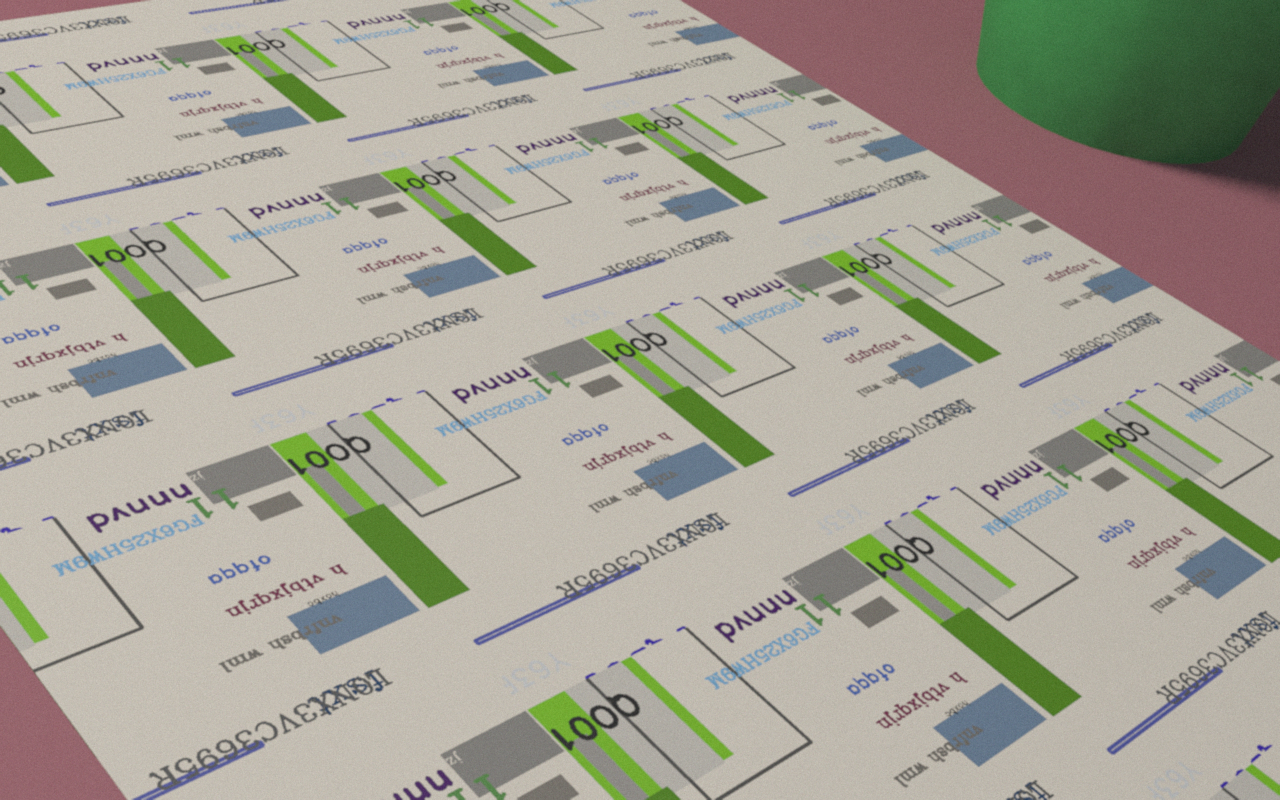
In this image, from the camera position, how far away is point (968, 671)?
20.6cm

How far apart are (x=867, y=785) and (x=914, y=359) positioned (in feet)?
0.310

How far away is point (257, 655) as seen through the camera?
186 mm

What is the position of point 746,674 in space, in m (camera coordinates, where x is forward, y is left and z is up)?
(0.198, -0.013, -0.034)

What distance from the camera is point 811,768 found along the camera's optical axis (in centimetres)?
18.8

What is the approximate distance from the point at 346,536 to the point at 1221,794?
0.371ft

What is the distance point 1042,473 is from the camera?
0.245 m

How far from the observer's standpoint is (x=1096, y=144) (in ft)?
1.137

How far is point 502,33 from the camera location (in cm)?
33.8

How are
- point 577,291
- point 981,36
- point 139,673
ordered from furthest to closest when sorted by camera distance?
point 981,36 > point 577,291 > point 139,673

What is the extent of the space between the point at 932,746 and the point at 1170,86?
191 millimetres

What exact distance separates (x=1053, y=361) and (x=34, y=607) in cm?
16.7

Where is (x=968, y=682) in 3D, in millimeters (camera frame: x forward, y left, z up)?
(205, -42, -36)

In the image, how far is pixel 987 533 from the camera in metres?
0.230

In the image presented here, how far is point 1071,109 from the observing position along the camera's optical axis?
1.130 feet

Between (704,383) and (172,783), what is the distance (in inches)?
4.21

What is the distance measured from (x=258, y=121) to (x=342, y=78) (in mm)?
26

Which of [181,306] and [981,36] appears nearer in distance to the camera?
[181,306]

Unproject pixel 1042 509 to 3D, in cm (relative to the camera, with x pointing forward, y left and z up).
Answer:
(23.7, -5.9, -1.6)

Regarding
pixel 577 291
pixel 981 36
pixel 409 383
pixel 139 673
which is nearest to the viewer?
pixel 139 673

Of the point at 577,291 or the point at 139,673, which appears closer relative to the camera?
the point at 139,673

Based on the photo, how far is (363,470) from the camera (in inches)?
8.51

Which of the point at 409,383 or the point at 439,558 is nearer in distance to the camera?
the point at 439,558
